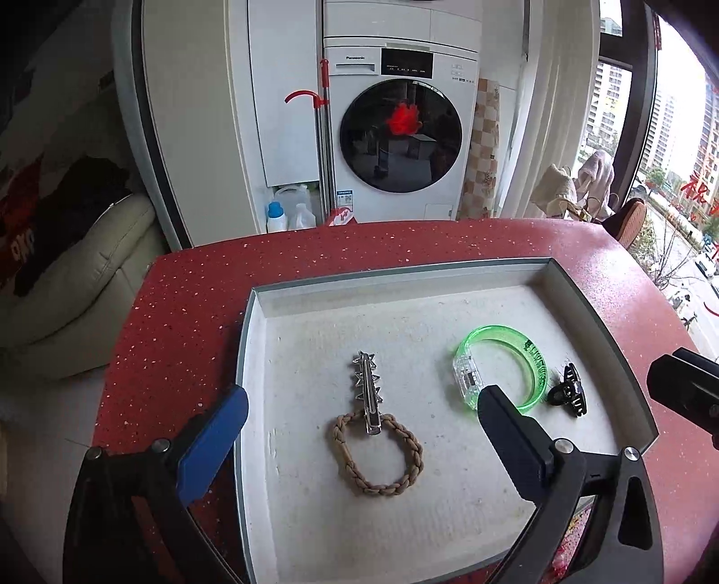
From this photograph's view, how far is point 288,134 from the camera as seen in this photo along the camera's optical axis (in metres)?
0.89

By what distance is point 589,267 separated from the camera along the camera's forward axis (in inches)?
11.27

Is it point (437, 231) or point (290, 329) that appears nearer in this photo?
point (290, 329)

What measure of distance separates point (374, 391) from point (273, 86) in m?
1.06

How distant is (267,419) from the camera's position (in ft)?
0.56

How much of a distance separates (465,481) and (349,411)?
0.293 ft

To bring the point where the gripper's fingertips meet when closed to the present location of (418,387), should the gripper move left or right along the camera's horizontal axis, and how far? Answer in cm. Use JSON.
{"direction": "right", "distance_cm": 3.9}

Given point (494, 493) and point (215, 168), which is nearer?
point (494, 493)

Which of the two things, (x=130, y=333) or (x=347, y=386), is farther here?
(x=130, y=333)

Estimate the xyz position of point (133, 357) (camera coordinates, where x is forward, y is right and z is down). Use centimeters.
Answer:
(20.0, -22.4, 4.9)

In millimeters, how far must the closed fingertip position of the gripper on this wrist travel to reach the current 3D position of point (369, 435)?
56

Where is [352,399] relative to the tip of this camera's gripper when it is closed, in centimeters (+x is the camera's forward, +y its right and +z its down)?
(4.9, -0.7, 2.7)

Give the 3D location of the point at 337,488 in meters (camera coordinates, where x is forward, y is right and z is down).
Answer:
(0.139, -0.015, 0.108)

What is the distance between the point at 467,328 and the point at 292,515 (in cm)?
19.1

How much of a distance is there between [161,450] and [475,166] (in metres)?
1.38

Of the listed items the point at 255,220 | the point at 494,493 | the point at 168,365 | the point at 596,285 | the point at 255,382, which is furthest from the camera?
the point at 255,220

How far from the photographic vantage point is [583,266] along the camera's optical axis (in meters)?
0.29

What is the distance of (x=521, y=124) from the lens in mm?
1012

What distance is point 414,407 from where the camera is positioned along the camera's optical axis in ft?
0.57

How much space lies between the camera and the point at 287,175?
1.02 metres

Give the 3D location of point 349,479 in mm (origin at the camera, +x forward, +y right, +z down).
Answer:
(144, -8, 103)

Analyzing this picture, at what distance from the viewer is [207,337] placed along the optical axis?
219 millimetres

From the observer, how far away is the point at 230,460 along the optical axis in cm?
14.9

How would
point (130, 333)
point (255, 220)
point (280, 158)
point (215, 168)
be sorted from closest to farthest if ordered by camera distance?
1. point (130, 333)
2. point (215, 168)
3. point (255, 220)
4. point (280, 158)

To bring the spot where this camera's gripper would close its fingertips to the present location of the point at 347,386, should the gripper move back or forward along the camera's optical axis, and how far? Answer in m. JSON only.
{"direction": "forward", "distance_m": 0.056}

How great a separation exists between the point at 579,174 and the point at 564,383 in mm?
803

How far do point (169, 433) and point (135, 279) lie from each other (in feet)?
2.35
